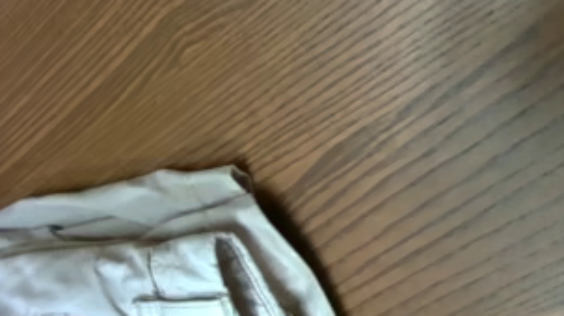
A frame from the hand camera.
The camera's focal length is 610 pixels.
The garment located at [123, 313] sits 34.5 centimetres from the camera.
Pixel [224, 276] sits 32.5 centimetres from the camera.
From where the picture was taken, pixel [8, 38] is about 36.5 centimetres away.
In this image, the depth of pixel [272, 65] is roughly 30.0 centimetres.
